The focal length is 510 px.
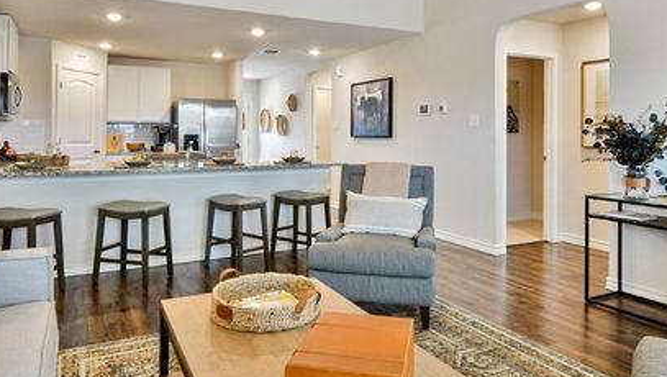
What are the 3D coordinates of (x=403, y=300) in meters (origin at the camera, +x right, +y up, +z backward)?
(0.40, -0.62, -2.86)

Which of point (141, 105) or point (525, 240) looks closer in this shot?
point (525, 240)

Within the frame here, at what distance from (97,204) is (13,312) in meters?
2.41

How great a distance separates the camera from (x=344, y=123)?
7225 mm

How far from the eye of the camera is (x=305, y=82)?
28.4ft

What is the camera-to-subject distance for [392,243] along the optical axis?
3.01 meters

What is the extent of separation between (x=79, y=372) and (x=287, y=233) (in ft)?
9.02

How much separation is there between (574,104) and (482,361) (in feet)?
12.3

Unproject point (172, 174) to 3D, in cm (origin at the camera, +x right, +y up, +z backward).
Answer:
(-138, 12, -442)

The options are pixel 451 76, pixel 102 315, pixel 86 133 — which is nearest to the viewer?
pixel 102 315

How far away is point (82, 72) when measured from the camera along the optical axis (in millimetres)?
6253

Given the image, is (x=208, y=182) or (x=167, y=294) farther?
(x=208, y=182)

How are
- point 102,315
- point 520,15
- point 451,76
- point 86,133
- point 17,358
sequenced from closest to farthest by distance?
1. point 17,358
2. point 102,315
3. point 520,15
4. point 451,76
5. point 86,133

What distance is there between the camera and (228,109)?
7.63m

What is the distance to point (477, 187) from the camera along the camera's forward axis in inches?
196

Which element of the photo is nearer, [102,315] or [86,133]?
[102,315]

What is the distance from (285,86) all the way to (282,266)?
5764 millimetres

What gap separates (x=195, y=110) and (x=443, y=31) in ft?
12.6

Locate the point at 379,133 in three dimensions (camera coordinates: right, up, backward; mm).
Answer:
(580, 695, -6375)

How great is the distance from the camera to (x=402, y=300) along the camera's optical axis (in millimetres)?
2866

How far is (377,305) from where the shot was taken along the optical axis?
3296 millimetres

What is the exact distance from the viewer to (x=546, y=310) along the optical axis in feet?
10.7

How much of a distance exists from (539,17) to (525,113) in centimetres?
202
